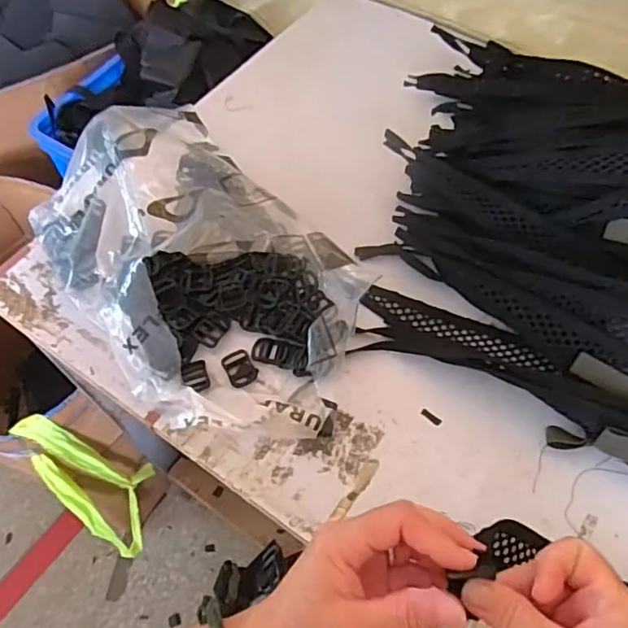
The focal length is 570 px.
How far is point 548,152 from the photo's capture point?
53.6cm

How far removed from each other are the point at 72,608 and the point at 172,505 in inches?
10.26

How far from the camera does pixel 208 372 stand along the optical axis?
1.758ft

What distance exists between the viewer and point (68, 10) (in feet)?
4.377

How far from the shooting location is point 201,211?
50.7 cm

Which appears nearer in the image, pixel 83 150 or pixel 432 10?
pixel 83 150

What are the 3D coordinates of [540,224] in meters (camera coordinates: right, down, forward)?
(0.214, -0.085, 0.534)

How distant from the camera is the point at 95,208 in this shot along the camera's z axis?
583 mm

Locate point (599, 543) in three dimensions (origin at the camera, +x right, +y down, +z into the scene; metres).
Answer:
(0.222, 0.178, 0.439)

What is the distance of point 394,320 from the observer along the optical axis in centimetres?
55.4

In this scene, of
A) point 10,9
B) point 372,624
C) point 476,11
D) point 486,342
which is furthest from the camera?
point 10,9

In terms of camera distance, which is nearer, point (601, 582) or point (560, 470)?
point (601, 582)

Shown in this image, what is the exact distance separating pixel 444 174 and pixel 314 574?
0.418 m

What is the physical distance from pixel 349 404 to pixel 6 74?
1290mm

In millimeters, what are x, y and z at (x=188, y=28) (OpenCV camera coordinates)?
(-235, -533, 1057)

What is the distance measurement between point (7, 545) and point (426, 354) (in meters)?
1.075

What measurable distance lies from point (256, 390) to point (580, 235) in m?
0.331

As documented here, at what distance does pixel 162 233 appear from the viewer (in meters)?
0.504

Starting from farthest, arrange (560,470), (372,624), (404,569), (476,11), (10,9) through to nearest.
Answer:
(10,9), (476,11), (560,470), (404,569), (372,624)

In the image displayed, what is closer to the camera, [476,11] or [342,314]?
[342,314]

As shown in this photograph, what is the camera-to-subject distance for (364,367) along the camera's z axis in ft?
1.742

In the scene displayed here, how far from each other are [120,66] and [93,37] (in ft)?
1.490

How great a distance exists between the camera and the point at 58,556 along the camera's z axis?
115.0 centimetres
